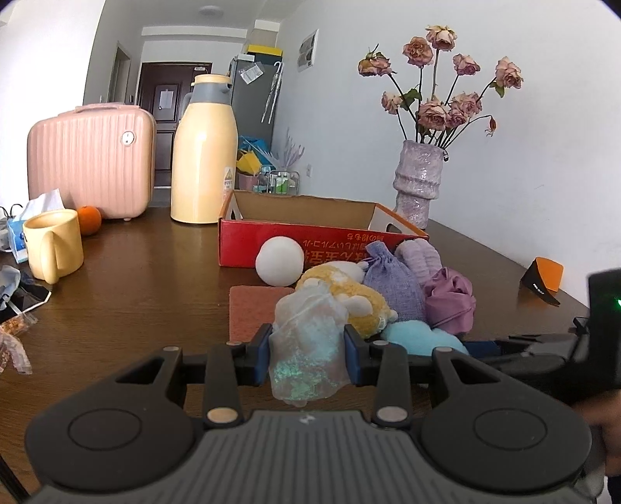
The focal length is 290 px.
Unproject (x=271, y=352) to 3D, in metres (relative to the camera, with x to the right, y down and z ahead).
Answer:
(-0.017, 0.041, 0.122)

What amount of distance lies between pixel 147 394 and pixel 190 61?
16.551 ft

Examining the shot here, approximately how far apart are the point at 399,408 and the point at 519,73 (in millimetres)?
784

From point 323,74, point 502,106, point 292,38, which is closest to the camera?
point 502,106

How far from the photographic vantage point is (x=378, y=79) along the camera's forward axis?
121.6 centimetres

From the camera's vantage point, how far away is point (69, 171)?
1.351ft

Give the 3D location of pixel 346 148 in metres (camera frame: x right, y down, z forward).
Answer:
(0.210, -0.625, 1.553)

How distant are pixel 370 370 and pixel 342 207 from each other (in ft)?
1.870

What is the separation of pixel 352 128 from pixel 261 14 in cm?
276.0

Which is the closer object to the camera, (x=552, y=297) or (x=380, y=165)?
(x=552, y=297)

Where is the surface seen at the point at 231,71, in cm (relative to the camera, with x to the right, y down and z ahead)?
(-81.8, -197.1, 251.5)

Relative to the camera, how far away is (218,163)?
1.753 ft

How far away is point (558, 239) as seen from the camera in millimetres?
528

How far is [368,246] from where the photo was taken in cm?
37.3

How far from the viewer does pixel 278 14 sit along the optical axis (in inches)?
103.52

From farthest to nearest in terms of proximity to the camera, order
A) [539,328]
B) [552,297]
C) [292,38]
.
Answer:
[292,38] → [552,297] → [539,328]

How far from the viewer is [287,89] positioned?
251.3cm

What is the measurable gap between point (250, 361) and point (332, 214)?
0.564m

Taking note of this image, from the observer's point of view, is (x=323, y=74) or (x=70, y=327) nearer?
(x=70, y=327)

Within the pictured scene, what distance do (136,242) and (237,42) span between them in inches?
186.80

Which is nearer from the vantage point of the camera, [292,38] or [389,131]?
[389,131]

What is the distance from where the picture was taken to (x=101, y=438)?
0.040m

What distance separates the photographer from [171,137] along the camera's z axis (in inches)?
156.46
